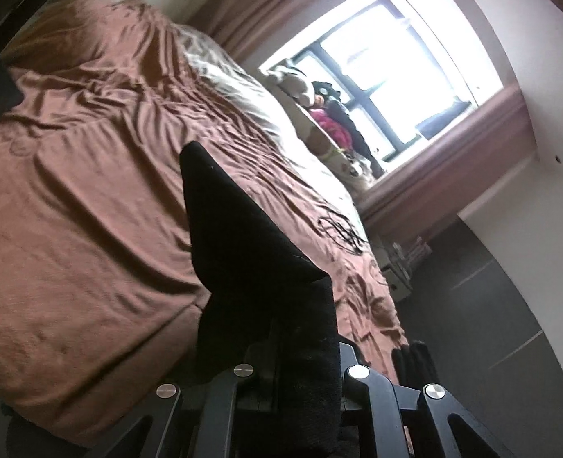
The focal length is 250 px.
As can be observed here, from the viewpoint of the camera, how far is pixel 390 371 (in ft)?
1.892

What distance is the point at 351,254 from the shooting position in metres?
0.899

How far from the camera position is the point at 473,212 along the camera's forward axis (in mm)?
1695

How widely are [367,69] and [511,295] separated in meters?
2.308

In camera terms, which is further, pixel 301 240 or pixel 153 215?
pixel 301 240

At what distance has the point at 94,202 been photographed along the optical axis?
27.7 centimetres

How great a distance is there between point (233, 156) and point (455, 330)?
168.9 cm

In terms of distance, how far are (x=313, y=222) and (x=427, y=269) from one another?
1466mm

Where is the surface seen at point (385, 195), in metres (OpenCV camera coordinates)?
(0.746, -0.252, 1.688)

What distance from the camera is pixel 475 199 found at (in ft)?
5.652

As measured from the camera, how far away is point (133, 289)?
0.829ft

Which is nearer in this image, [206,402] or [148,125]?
[206,402]

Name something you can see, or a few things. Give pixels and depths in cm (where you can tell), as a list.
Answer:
- black fabric pants (247, 251)
- dark tiled floor (480, 320): 117.5 cm
- bright window (399, 66)
- brown rumpled bed cover (71, 217)

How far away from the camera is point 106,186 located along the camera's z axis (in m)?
0.311

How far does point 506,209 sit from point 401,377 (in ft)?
5.971

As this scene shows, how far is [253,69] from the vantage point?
140.8 centimetres

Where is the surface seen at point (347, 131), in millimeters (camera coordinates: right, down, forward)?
(493, -762, 1779)

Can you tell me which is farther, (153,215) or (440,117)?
(440,117)
